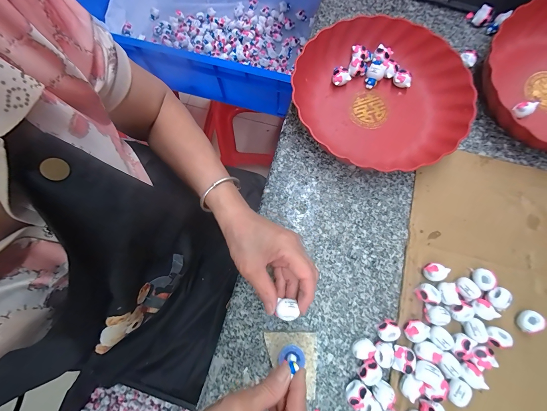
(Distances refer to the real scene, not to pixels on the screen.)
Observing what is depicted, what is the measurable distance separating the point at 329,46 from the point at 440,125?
0.204 meters

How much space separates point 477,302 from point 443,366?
0.280 ft

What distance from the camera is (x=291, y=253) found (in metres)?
0.251

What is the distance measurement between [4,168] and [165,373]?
355 millimetres

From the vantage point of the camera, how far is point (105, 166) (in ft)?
0.634

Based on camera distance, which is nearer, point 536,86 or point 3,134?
point 3,134

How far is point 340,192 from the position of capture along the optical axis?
35.1 cm

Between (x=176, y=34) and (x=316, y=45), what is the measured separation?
1.741 feet

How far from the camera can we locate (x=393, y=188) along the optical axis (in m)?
0.352

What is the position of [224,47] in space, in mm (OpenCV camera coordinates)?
(-140, -454, 706)

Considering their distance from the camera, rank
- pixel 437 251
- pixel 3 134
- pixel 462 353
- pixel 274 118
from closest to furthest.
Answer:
pixel 3 134
pixel 462 353
pixel 437 251
pixel 274 118

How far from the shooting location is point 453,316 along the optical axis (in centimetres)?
28.9

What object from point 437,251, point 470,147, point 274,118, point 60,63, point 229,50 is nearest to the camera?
point 60,63

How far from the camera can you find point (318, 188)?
13.87 inches

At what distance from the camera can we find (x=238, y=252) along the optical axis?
26.4cm

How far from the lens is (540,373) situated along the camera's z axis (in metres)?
0.287

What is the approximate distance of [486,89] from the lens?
1.164ft

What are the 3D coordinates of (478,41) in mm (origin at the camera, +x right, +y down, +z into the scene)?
(346, -276, 413)

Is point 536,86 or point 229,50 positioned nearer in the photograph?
point 536,86

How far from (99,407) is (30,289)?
997 millimetres

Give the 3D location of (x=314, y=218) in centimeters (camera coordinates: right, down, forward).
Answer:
(5.8, 1.8, 34.2)

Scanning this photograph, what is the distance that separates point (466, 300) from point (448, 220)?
0.102m

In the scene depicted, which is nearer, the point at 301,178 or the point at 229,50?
the point at 301,178
